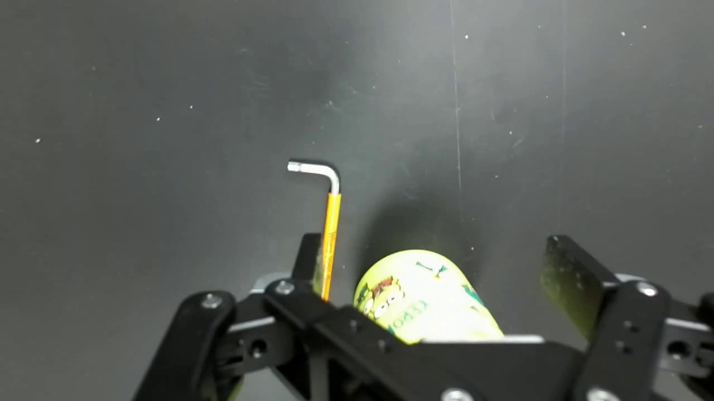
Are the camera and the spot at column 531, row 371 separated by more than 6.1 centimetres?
Yes.
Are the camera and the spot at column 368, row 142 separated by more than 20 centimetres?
Yes.
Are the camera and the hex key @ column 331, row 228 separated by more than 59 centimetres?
No.
